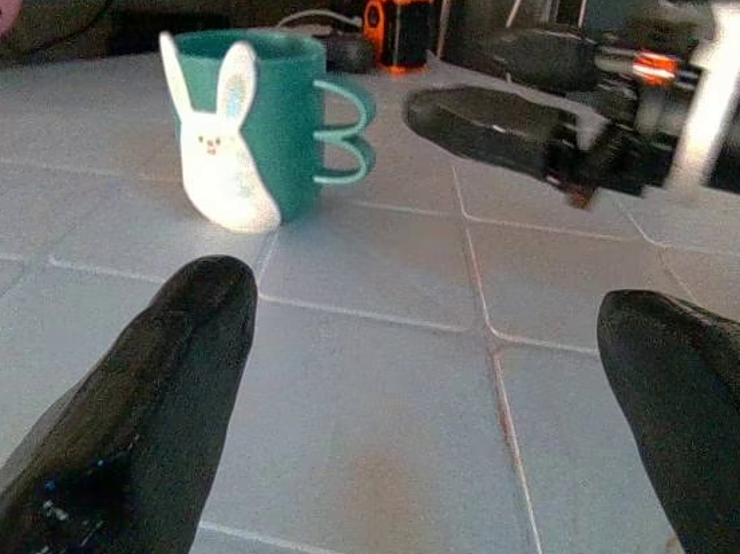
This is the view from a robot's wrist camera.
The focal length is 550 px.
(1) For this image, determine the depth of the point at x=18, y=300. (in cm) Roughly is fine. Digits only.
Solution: 25
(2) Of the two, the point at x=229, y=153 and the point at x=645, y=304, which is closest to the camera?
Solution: point at x=645, y=304
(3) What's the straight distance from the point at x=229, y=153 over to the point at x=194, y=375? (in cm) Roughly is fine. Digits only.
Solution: 21
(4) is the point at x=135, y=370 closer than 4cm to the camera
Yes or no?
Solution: no
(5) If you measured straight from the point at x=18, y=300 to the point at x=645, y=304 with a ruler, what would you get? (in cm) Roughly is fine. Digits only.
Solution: 26
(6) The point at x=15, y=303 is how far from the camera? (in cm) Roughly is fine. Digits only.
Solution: 25
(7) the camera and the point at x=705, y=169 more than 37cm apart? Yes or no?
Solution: no
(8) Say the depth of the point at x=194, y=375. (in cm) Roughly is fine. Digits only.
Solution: 7
